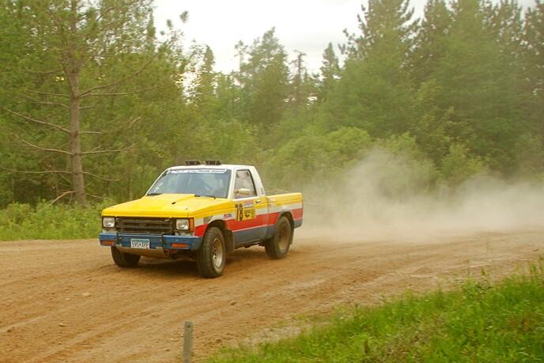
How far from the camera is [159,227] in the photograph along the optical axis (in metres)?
9.97

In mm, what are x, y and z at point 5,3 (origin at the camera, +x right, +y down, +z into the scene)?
(-7946, -5311, 18518)

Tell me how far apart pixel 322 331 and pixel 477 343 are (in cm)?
183

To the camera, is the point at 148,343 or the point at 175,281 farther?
the point at 175,281

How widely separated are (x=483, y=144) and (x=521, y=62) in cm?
876

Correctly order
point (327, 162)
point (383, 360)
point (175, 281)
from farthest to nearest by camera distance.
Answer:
1. point (327, 162)
2. point (175, 281)
3. point (383, 360)

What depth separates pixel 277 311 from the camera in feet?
27.9

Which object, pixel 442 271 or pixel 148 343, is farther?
pixel 442 271

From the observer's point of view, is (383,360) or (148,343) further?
(148,343)

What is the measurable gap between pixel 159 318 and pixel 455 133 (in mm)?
35000

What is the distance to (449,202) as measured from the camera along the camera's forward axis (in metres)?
28.2

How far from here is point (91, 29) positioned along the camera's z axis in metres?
19.2

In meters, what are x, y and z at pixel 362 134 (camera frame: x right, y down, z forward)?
(4.52, -2.33, 31.21)

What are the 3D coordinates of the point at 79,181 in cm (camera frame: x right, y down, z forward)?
(-666, 0, 2137)

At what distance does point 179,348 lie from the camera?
275 inches

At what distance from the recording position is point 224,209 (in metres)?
10.6

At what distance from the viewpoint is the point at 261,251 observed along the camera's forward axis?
45.2 ft

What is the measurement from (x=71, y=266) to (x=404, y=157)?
824 inches

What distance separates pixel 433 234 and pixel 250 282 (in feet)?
28.5

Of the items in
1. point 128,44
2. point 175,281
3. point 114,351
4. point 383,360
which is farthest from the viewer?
point 128,44

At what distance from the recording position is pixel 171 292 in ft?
30.8

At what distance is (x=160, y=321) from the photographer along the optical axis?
26.1ft

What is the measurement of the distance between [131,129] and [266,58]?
5694cm
